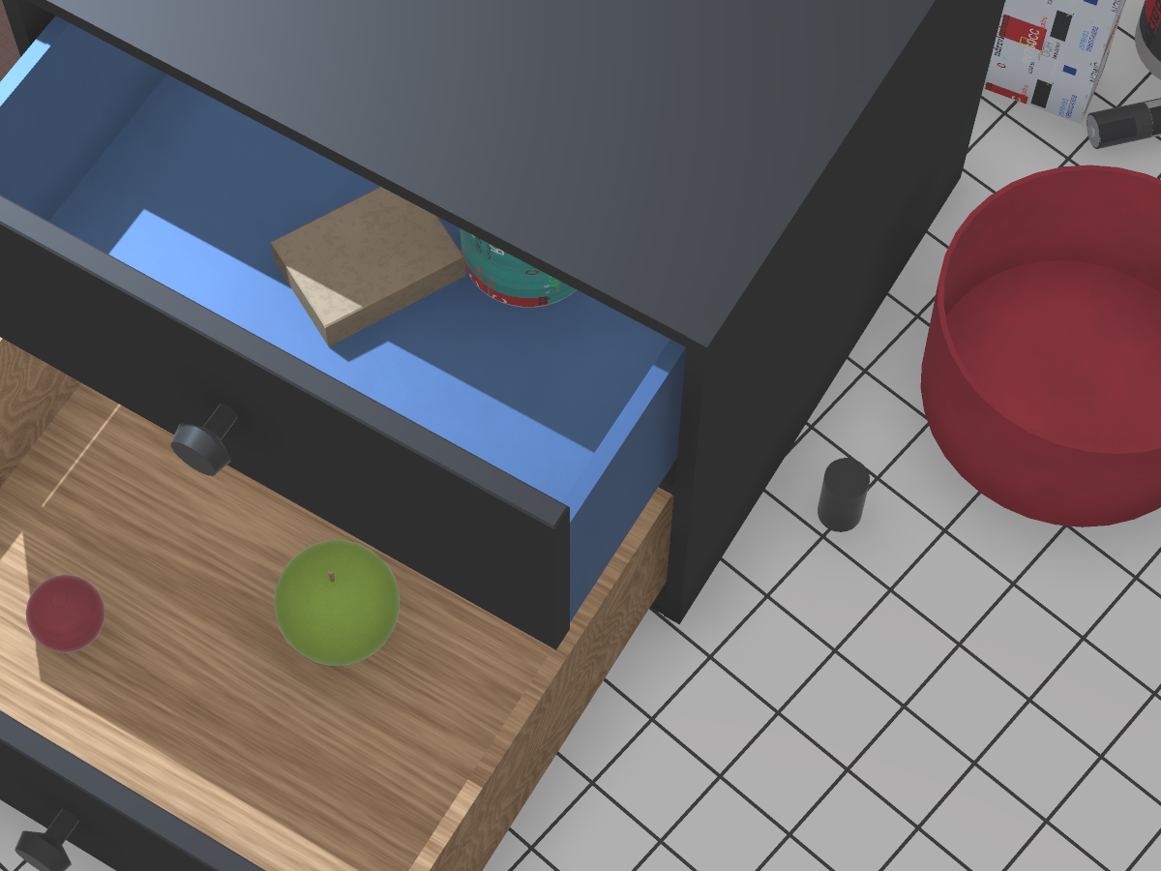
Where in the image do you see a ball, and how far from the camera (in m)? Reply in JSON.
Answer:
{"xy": [65, 614], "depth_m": 1.321}

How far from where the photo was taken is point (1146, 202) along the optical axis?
1.402 metres

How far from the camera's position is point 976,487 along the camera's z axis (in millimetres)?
1407

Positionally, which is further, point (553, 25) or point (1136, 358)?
point (1136, 358)

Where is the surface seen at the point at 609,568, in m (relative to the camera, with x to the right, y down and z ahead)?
(0.014, 0.064, 1.257)

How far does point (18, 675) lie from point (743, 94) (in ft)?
1.612

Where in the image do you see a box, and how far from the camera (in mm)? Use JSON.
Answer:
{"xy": [367, 262], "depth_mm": 1260}

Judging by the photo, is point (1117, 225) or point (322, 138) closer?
point (322, 138)

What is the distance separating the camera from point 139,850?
122.2cm

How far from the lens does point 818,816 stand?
52.28 inches

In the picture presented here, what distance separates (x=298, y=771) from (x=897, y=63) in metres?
0.466

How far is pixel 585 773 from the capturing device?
133.8 cm

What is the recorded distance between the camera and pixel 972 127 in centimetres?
144.7

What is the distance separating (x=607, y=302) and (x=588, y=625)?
0.644 feet

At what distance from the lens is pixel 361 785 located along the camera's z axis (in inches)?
52.01

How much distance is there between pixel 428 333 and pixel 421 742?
8.48 inches

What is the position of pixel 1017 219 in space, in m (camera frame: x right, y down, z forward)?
(0.236, -0.117, 1.416)

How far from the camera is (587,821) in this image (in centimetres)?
132.6

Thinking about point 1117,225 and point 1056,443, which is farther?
point 1117,225
